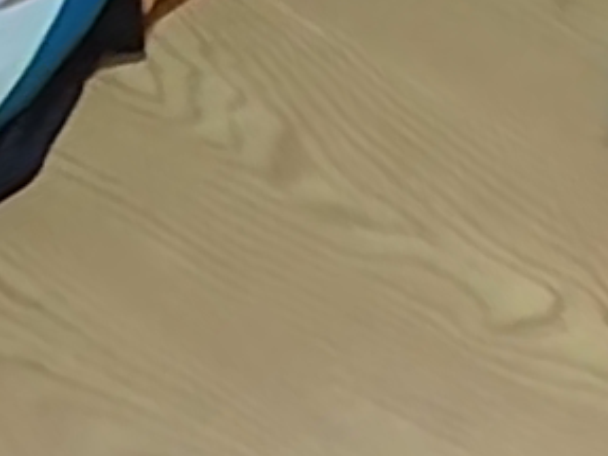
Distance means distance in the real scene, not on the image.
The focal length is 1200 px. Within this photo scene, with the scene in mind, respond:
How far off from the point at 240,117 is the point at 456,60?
12.5 centimetres

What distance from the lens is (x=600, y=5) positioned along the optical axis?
26.99 inches

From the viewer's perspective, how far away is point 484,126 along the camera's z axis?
0.59 m

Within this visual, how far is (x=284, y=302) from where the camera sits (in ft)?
1.66

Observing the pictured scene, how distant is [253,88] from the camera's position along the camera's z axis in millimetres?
625

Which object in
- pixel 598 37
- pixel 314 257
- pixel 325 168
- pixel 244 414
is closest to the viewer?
pixel 244 414

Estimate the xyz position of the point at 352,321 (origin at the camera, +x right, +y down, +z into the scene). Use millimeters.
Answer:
(20, 39, 495)

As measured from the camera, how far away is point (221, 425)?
466mm

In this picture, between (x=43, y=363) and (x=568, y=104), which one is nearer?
(x=43, y=363)

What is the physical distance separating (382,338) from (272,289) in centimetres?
5.5

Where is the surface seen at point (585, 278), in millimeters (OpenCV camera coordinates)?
(123, 22, 513)

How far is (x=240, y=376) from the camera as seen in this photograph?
48.3 cm

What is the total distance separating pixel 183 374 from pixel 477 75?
244 millimetres

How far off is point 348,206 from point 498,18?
0.18 meters

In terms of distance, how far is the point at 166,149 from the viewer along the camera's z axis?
589 millimetres

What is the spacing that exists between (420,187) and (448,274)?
64mm

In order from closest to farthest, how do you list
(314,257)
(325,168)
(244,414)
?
(244,414), (314,257), (325,168)

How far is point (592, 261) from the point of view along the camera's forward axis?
1.707ft

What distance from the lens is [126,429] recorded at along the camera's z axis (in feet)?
1.53

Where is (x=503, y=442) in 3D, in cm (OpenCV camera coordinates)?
(7.5, 8.1, 44.6)

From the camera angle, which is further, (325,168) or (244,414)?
(325,168)

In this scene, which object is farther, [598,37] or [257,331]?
[598,37]

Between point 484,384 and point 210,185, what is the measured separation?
0.17 m
